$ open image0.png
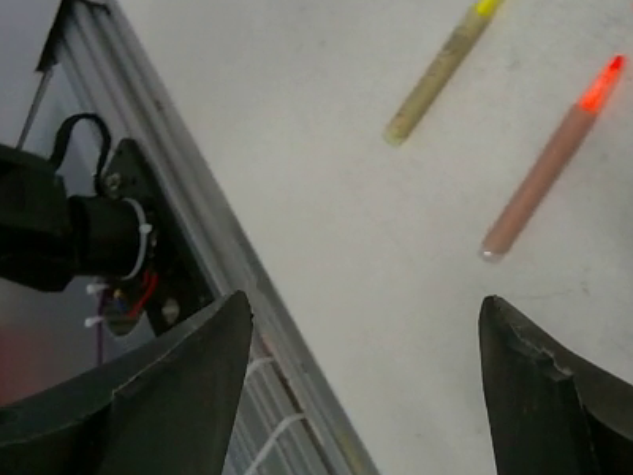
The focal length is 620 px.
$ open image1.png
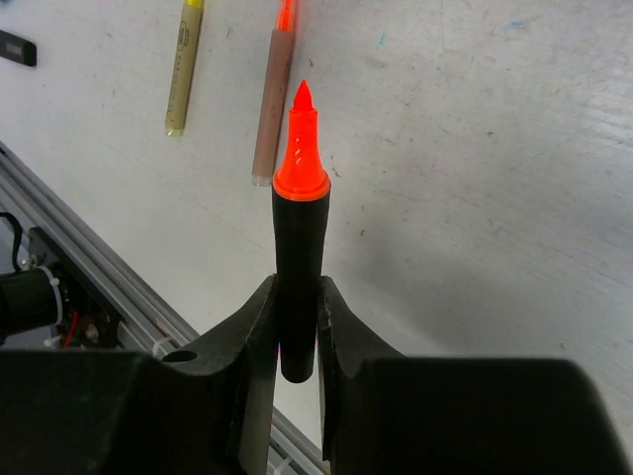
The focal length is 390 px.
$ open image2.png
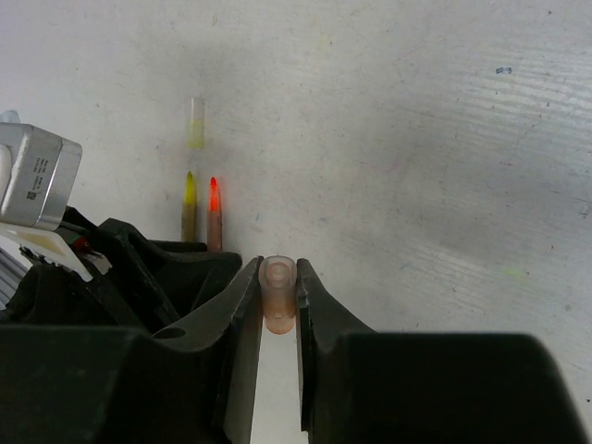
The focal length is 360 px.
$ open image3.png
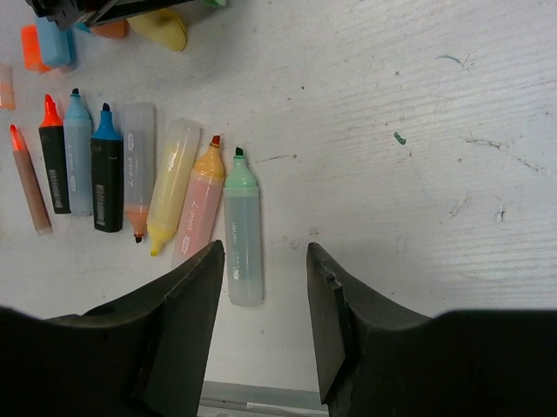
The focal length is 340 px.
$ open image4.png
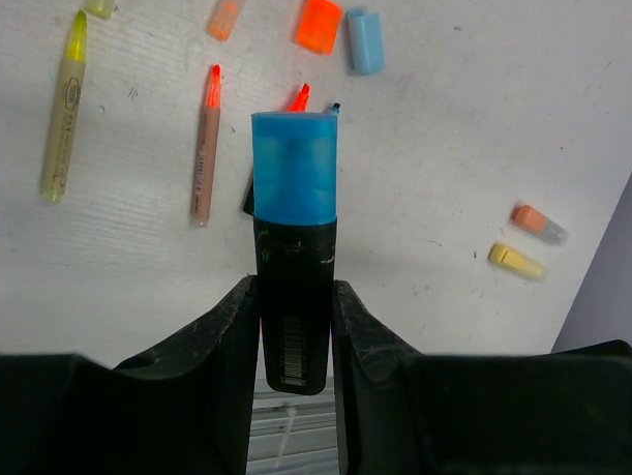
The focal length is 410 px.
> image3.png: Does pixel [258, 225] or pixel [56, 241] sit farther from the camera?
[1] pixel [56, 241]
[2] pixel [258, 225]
1
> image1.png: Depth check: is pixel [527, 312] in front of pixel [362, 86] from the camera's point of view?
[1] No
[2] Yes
2
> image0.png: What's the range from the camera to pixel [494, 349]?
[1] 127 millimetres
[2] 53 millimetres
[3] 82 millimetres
1
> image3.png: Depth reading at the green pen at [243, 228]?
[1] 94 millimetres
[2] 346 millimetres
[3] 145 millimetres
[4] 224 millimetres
4
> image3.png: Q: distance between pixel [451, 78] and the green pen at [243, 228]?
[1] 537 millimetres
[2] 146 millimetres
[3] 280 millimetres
2
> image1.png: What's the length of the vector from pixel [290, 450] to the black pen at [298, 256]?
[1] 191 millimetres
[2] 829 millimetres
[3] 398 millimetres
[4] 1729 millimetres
1
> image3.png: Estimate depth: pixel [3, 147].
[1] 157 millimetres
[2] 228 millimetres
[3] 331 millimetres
3
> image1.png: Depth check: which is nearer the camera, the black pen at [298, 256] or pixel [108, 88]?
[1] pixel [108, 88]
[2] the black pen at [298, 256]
2
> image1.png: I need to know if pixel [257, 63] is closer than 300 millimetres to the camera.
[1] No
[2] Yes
2
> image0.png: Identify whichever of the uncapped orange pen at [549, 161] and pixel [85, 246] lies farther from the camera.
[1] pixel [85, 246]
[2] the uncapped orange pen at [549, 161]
1
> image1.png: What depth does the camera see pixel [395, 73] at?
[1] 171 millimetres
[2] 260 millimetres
1
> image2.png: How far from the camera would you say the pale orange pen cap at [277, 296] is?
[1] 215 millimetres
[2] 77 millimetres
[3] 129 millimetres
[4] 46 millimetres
3
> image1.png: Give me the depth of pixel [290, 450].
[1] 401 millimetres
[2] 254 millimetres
2
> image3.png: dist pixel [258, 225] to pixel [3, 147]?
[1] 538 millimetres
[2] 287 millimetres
2
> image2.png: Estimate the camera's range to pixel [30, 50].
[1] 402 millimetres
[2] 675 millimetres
1
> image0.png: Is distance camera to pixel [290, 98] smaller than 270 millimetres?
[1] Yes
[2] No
2
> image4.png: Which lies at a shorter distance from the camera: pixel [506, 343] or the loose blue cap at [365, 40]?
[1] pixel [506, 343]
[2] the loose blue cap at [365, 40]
2
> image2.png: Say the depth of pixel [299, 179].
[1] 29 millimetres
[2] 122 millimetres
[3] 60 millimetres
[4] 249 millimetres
4
